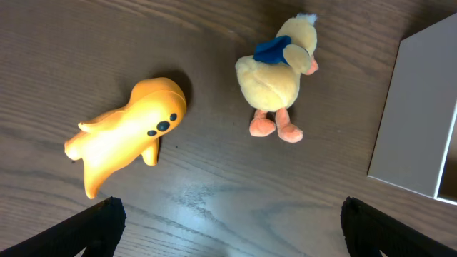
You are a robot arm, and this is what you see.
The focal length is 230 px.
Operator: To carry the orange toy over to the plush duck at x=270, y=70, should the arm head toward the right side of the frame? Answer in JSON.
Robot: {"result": "yes"}
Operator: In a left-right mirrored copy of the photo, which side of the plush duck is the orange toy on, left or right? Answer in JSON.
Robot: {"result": "right"}
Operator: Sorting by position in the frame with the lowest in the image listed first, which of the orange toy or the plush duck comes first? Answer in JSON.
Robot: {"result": "the orange toy"}
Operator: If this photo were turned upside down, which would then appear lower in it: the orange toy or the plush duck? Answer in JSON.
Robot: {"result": "the plush duck"}
